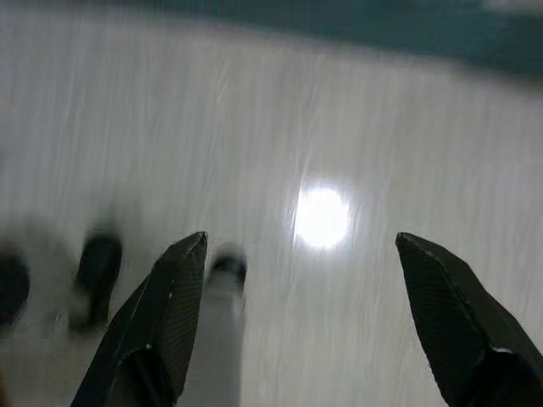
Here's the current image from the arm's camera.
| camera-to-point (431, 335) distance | 8.9 cm |
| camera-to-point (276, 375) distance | 64.8 cm |
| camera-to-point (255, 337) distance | 64.9 cm |
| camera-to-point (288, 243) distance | 66.5 cm |
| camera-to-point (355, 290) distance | 66.9 cm |
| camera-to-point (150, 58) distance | 67.1 cm |
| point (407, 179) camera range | 69.5 cm |
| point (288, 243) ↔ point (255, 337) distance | 18.6 cm |
